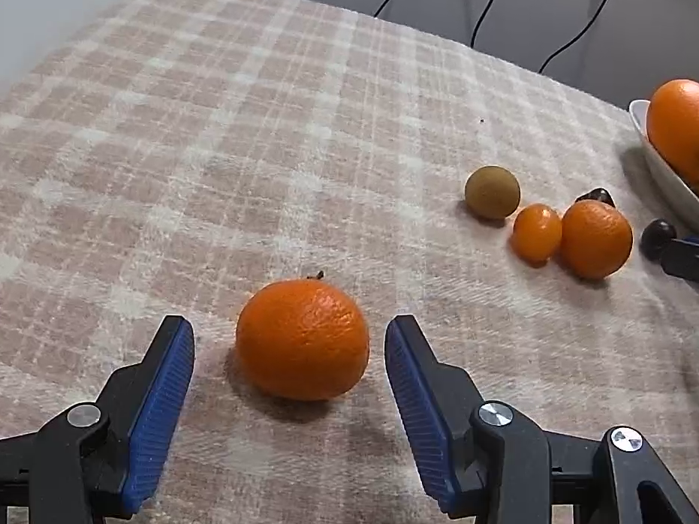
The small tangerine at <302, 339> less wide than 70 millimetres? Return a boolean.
True
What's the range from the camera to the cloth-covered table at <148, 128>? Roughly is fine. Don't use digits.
Two hundred seven millimetres.
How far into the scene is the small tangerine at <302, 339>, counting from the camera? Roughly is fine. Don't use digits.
One hundred thirteen millimetres.
